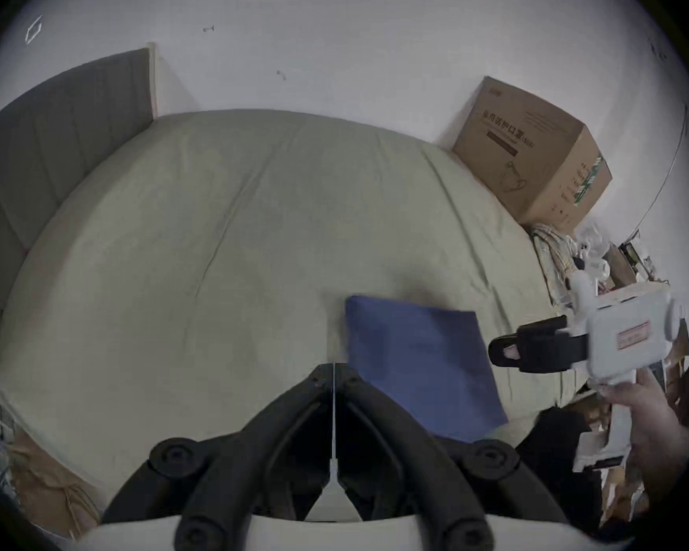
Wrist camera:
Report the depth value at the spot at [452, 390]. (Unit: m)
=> 0.244 m
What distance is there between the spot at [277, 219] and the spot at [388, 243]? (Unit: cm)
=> 19.3 cm
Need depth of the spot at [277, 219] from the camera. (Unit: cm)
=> 34.9 cm
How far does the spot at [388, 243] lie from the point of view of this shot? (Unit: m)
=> 0.383 m
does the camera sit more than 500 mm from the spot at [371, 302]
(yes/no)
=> no
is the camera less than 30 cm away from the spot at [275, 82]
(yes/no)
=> no
